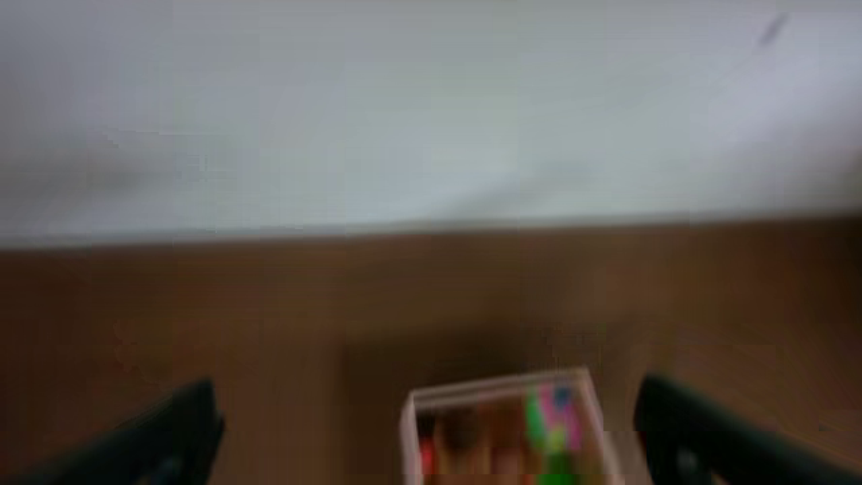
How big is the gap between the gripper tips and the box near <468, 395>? 359 millimeters
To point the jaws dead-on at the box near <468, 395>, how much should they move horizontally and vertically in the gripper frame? 32 millimeters to the right; 253 millimeters down
